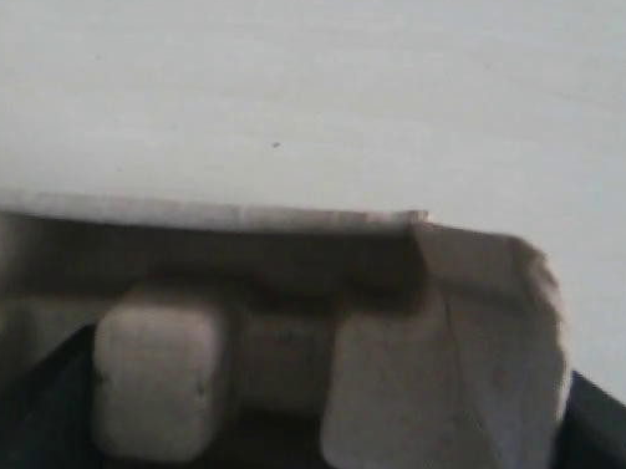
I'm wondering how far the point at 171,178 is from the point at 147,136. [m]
0.012m

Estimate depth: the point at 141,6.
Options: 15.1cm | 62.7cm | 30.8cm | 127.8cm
15.1cm

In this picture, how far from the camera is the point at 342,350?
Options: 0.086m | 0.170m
0.086m

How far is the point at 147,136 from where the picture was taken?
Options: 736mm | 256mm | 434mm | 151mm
151mm

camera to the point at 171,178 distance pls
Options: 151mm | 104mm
151mm

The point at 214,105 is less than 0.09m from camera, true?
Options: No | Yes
No

